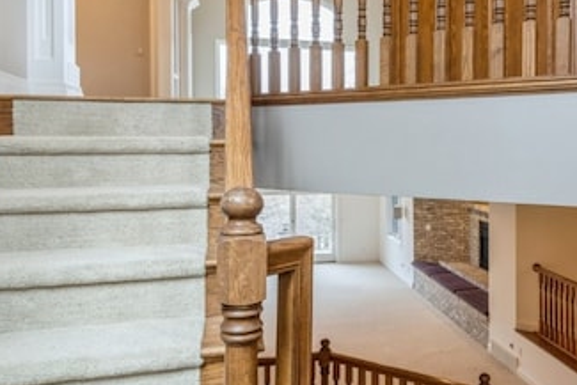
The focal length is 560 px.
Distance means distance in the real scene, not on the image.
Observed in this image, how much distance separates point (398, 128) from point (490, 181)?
0.46m

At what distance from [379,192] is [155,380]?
1183 millimetres

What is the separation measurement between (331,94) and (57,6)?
1.54 m

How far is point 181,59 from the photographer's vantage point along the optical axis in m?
7.88

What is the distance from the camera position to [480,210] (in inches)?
352

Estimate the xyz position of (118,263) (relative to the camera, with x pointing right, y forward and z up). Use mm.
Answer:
(-460, 1684, -193)

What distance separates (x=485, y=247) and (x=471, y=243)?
39 cm

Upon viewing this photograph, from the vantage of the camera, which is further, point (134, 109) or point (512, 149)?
point (134, 109)

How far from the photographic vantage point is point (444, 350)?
21.8 feet

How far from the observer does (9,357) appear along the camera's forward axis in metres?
1.48

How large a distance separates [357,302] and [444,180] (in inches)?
272

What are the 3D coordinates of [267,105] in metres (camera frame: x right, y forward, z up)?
(-0.09, 2.76, 0.43)

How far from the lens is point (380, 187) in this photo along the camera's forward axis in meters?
2.32

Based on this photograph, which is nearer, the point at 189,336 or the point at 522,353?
the point at 189,336

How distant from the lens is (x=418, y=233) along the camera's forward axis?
9.40 m

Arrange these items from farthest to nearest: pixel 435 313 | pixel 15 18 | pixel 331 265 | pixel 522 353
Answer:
pixel 331 265 > pixel 435 313 > pixel 522 353 > pixel 15 18

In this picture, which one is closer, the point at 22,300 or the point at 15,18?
the point at 22,300

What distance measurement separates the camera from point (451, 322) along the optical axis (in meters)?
7.56

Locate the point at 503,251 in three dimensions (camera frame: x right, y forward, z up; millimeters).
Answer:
(2320, 5819, -635)

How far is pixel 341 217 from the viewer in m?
11.2

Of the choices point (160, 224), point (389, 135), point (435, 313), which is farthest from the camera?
point (435, 313)

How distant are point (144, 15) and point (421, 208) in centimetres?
541

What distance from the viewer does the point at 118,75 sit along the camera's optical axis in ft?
19.5
